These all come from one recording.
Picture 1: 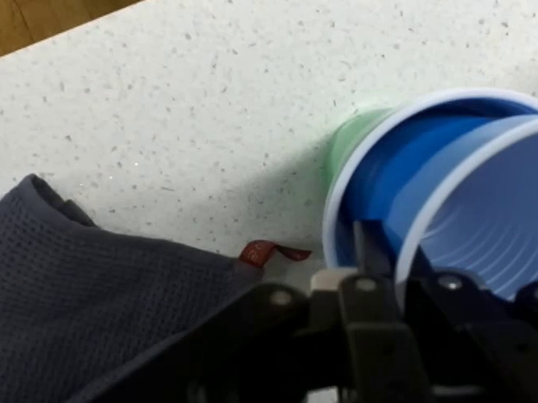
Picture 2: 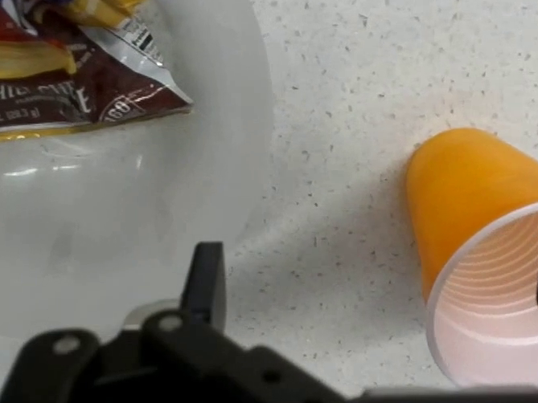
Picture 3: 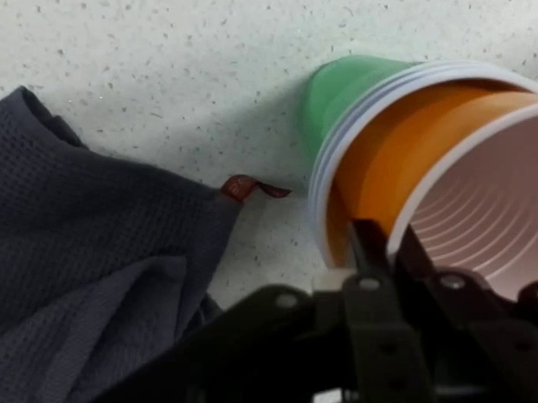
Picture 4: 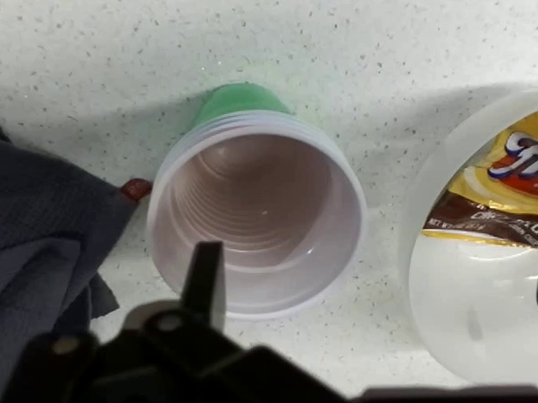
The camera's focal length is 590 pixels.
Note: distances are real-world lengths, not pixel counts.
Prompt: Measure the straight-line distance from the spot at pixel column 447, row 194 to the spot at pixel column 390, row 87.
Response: Approximately 0.077 m

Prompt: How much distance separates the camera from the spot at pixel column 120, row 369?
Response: Approximately 0.112 m

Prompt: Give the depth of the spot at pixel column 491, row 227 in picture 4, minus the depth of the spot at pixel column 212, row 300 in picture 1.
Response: 0.083 m

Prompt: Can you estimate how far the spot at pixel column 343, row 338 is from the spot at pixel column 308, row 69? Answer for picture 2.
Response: Approximately 0.168 m

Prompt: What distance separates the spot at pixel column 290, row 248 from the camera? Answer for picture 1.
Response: Approximately 0.312 m

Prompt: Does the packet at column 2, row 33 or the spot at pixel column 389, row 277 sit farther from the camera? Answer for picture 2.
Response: The spot at pixel column 389, row 277

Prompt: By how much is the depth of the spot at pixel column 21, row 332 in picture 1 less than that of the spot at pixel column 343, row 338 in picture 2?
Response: 0.072 m

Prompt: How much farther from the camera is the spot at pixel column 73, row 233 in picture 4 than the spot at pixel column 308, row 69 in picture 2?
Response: 0.083 m

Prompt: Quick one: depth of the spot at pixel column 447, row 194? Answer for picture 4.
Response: Approximately 0.370 m

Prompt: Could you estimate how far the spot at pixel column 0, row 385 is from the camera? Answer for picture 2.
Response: Approximately 0.376 m

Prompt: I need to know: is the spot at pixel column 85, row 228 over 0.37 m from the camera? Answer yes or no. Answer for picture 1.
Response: No

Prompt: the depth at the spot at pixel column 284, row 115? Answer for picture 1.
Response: Approximately 0.299 m

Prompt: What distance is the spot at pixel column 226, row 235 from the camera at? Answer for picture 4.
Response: Approximately 0.332 m

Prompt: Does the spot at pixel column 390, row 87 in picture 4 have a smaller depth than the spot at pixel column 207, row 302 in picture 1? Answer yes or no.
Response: No

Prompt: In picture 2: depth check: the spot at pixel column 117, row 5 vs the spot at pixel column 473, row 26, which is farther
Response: The spot at pixel column 473, row 26

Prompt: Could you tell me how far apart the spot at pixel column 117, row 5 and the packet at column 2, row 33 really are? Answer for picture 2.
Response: Approximately 0.051 m

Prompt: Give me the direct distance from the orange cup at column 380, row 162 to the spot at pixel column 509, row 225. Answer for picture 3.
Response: Approximately 0.072 m

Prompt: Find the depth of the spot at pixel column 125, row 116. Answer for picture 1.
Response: Approximately 0.295 m

